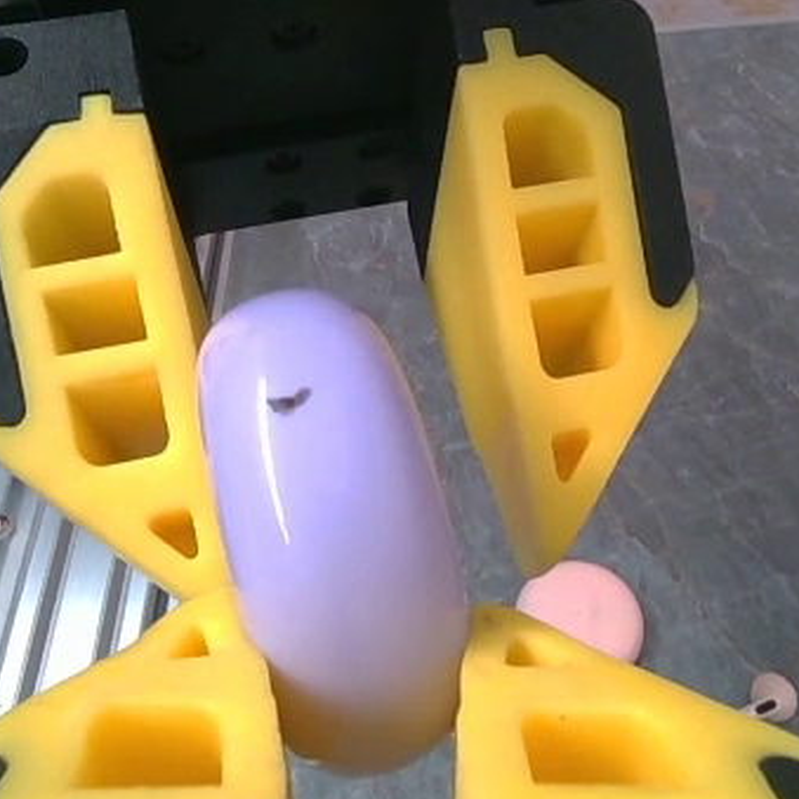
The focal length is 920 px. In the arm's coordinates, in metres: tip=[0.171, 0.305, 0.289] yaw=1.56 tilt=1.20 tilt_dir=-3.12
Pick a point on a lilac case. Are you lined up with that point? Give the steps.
Lilac case: at (326, 507)
Spot straight below the gripper: (383, 657)
Offset right in the picture ≈ -0.002 m
Offset up in the picture ≈ 0.001 m
Picture right, in the arm's axes = (cos(yaw), sin(yaw)) = (cos(1.56), sin(1.56)) = (0.011, 1.000)
Picture up, in the arm's axes = (-sin(yaw), cos(yaw)) = (-1.000, 0.011)
Move = offset right * picture right + offset up * picture up = -0.002 * (0.011, 1.000) + 0.001 * (-1.000, 0.011) = (-0.001, -0.002) m
New position = tip + move = (0.171, 0.305) + (-0.001, -0.002) = (0.170, 0.303) m
Distance to move = sqrt((-0.001)^2 + (-0.002)^2) = 0.002 m
Lined up (within 0.02 m)? 0.002 < 0.02, so yes
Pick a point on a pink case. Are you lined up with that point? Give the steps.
Pink case: at (583, 609)
Spot straight below the gripper: (383, 657)
Offset right in the picture ≈ 0.056 m
Offset up in the picture ≈ 0.119 m
Picture right, in the arm's axes = (cos(yaw), sin(yaw)) = (cos(1.56), sin(1.56)) = (0.011, 1.000)
Picture up, in the arm's axes = (-sin(yaw), cos(yaw)) = (-1.000, 0.011)
Move = offset right * picture right + offset up * picture up = 0.056 * (0.011, 1.000) + 0.119 * (-1.000, 0.011) = (-0.118, 0.057) m
New position = tip + move = (0.171, 0.305) + (-0.118, 0.057) = (0.053, 0.362) m
Distance to move = sqrt((-0.118)^2 + 0.057^2) = 0.131 m
Lined up (within 0.02 m)? 0.131 >= 0.02, so no
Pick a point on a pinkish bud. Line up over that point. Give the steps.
Pinkish bud: at (771, 698)
Spot straight below the gripper: (383, 657)
Offset right in the picture ≈ 0.120 m
Offset up in the picture ≈ 0.084 m (measured in the arm's xy plane; from this camera angle, the point appears below the landing spot)
Picture right, in the arm's axes = (cos(yaw), sin(yaw)) = (cos(1.56), sin(1.56)) = (0.011, 1.000)
Picture up, in the arm's axes = (-sin(yaw), cos(yaw)) = (-1.000, 0.011)
Move = offset right * picture right + offset up * picture up = 0.120 * (0.011, 1.000) + 0.084 * (-1.000, 0.011) = (-0.083, 0.121) m
New position = tip + move = (0.171, 0.305) + (-0.083, 0.121) = (0.088, 0.426) m
Distance to move = sqrt((-0.083)^2 + 0.121^2) = 0.147 m
Lined up before the move (within 0.02 m)? 0.147 >= 0.02, so no
